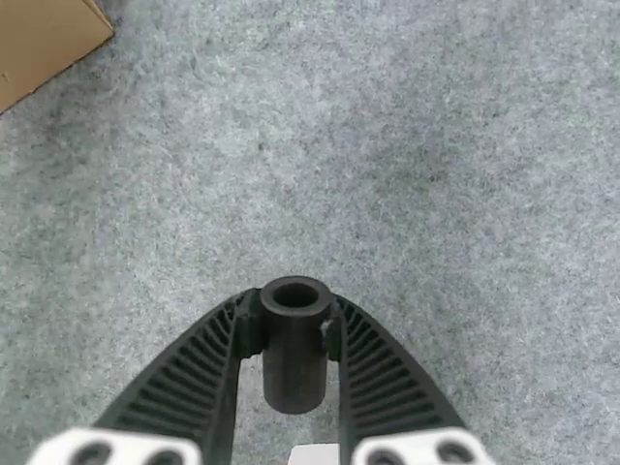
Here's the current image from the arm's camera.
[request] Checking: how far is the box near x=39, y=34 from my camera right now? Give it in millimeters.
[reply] 251 millimeters
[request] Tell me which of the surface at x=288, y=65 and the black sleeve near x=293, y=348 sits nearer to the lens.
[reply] the black sleeve near x=293, y=348
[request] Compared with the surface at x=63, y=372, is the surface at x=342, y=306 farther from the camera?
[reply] no
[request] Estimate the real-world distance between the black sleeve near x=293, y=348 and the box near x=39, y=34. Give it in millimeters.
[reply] 248 millimeters
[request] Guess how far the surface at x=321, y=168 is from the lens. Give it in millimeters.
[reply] 271 millimeters
